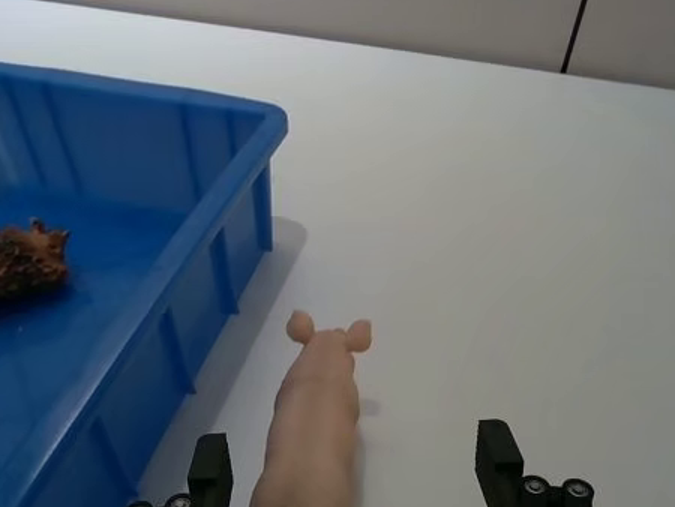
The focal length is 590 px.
Q1. Could you tell me how far apart the surface at (x=104, y=363) and the surface at (x=422, y=365) really are (centimetres)?
A1. 14.5 centimetres

Q2. Estimate the camera's range to the surface at (x=104, y=363). Report lengths in centimetres.
A2. 16.7 centimetres

Q3. Is the surface at (x=12, y=234) more in the foreground than the surface at (x=506, y=33)? True or false?
A3. true

Q4. What depth does the camera see the surface at (x=605, y=468) at (centimetres)?
A4. 22.8 centimetres

